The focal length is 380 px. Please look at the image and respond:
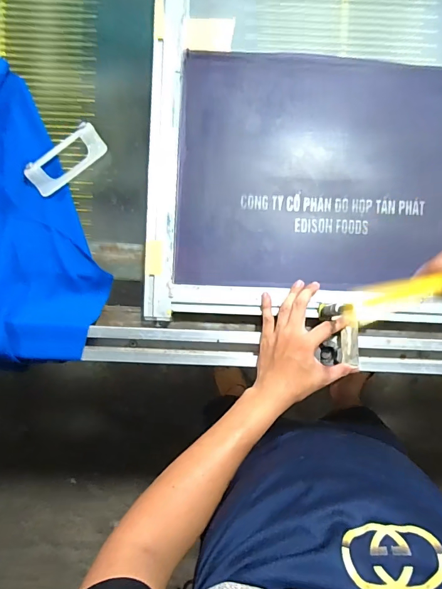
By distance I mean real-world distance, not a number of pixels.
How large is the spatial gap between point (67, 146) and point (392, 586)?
2.091 feet

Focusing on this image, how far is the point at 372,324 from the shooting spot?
563 millimetres

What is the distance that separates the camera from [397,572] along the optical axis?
231mm

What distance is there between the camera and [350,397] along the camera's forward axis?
1.188 metres

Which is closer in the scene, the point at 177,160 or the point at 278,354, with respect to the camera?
the point at 278,354

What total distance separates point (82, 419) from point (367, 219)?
4.153 ft

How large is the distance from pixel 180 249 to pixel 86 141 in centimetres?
20.8

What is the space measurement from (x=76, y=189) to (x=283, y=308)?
0.353 metres

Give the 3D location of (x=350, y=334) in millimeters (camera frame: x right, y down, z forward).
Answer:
(183, 60, 523)

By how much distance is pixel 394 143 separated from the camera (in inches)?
23.00

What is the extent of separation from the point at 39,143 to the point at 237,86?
0.303 m

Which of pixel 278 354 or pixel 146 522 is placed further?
pixel 278 354

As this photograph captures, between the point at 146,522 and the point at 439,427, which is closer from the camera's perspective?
the point at 146,522

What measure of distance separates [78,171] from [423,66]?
53.6 centimetres

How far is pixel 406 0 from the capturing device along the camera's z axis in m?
0.606

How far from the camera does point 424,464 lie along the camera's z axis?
1194 millimetres

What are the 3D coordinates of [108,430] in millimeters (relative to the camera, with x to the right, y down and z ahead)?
(-440, 543, 1431)

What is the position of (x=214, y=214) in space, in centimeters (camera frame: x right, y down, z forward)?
(-0.9, -11.3, 58.0)

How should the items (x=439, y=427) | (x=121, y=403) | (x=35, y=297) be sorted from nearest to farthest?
(x=35, y=297) → (x=439, y=427) → (x=121, y=403)

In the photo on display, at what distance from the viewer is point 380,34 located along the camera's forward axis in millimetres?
610

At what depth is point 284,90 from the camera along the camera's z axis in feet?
1.949

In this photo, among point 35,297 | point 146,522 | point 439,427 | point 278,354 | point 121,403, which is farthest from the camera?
point 121,403

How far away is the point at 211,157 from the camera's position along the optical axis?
58.5 centimetres
